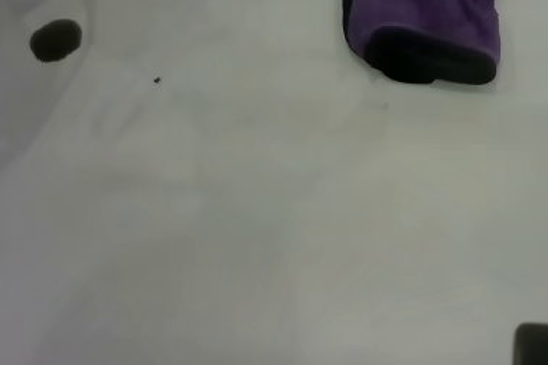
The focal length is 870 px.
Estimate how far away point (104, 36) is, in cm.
59.7
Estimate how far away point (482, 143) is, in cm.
54.4
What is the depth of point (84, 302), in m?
0.499
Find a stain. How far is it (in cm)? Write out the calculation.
Position in the image: (58, 36)
Endpoints: (35, 54), (78, 25)
Size in the image = √((78 − 35)² + (54 − 25)²) = 52 px
True size ≈ 3.4 cm
Depth = focal length × true size ÷ size in the image = 870 × 3.4 ÷ 52 = 56.9 cm
